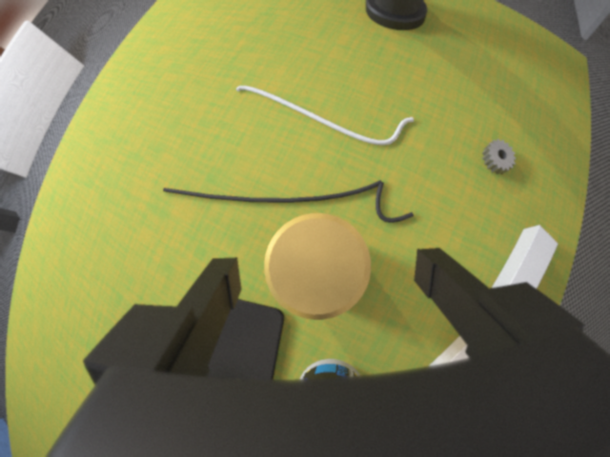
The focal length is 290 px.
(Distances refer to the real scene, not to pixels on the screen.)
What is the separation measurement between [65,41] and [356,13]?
2548 millimetres

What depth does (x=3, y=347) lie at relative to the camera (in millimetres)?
1089

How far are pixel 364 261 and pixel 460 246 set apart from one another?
0.17 meters

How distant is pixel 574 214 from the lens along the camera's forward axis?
0.834 ft

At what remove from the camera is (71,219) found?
0.35m

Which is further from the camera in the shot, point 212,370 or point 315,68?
point 315,68

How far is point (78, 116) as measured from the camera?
385mm

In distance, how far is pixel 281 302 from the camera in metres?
0.17

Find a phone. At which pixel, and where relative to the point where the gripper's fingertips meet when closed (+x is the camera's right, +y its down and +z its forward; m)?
(248, 343), offset (-0.070, 0.101, 0.154)

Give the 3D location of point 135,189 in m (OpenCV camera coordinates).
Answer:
(-0.225, -0.051, 0.338)

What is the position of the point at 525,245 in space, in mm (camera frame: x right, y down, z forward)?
(231, 17, 241)

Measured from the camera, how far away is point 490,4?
30.9 cm

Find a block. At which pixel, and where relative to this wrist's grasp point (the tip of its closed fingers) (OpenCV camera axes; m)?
[528,258], offset (0.214, 0.011, 0.102)

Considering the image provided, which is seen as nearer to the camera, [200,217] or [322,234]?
[322,234]

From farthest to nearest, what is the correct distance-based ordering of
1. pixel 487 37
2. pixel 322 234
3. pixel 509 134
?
pixel 487 37 > pixel 509 134 > pixel 322 234

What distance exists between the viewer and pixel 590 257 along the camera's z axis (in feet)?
2.43

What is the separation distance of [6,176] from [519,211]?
2.64 metres

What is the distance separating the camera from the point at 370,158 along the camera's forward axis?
0.984 ft

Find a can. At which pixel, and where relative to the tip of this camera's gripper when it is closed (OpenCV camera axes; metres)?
(317,266), offset (-0.003, 0.004, 0.042)

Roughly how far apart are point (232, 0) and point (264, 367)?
21.39 inches

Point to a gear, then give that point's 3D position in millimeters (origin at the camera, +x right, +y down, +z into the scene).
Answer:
(494, 159), at (207, -76, 264)
